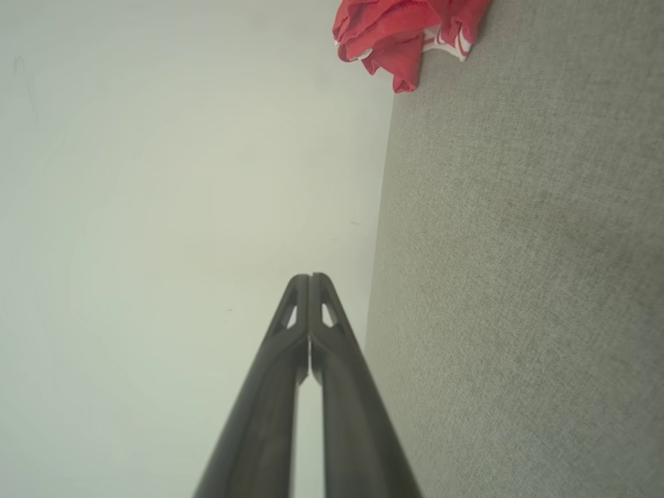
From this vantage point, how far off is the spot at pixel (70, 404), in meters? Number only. 0.708
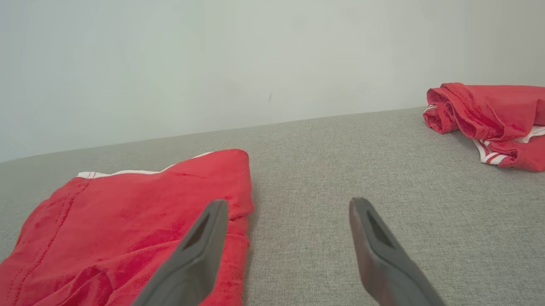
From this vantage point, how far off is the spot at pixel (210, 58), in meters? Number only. 0.628
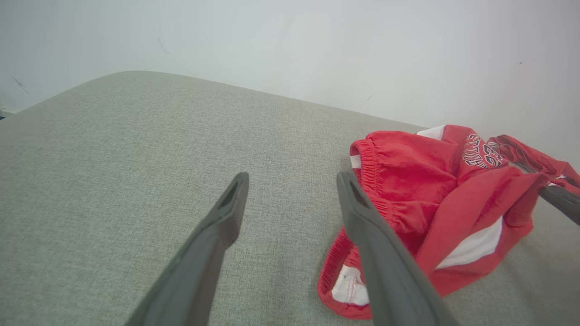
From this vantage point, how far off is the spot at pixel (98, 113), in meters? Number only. 0.276
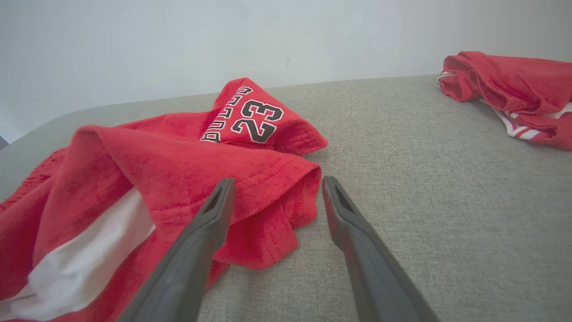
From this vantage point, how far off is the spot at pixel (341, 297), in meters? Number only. 0.121
